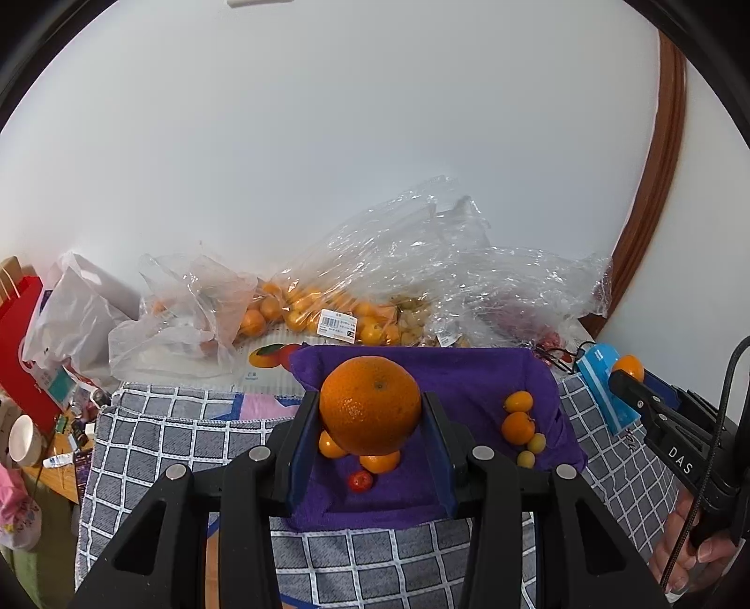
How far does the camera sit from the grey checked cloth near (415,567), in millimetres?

about 202 mm

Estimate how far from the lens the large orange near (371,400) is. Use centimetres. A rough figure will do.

about 10 cm

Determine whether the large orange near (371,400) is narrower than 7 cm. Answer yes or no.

yes

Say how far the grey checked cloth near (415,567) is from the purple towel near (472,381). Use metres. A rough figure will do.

about 0.26 m

